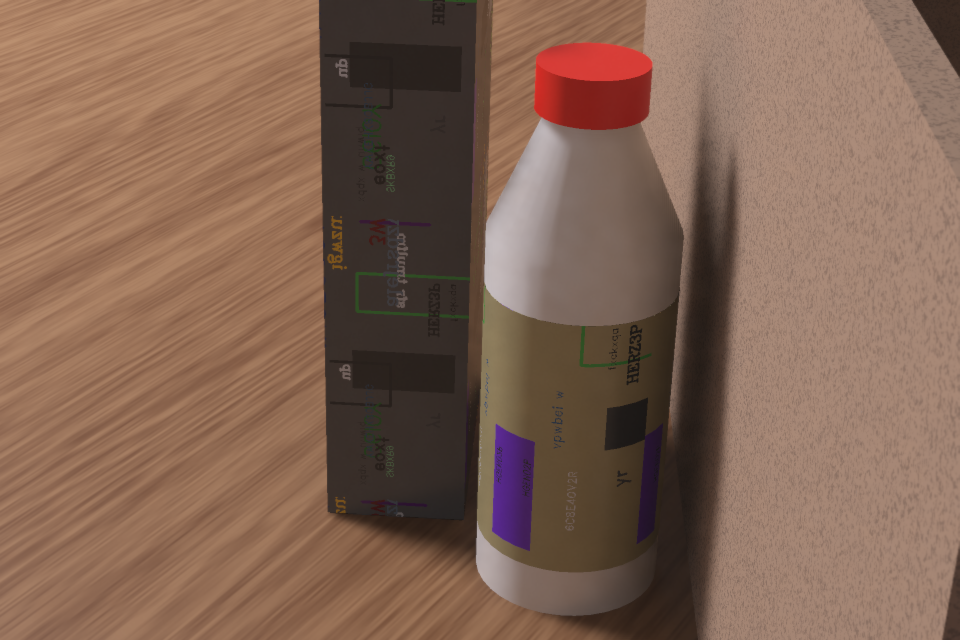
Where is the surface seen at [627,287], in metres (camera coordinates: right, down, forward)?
(0.038, -0.008, 0.457)

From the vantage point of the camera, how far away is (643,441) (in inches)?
19.04

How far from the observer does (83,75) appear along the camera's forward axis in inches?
35.08

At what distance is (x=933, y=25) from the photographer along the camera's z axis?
2.601ft

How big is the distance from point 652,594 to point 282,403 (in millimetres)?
158

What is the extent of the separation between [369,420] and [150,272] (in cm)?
19.6

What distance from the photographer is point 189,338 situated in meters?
0.645

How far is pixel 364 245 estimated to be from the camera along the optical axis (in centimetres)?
50.2

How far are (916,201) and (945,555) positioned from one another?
0.052 meters

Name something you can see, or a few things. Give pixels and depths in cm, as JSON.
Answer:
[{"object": "bottle", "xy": [578, 344], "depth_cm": 46.2}]

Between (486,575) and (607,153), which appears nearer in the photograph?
(607,153)

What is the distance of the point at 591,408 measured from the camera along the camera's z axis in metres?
0.471

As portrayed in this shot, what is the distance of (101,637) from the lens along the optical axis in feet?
1.602

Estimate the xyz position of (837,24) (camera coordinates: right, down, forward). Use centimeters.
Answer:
(6.3, -5.2, 31.1)

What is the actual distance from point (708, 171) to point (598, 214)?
73 mm

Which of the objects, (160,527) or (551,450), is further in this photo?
(160,527)

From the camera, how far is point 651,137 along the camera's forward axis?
2.426 ft

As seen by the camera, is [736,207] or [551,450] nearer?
[736,207]
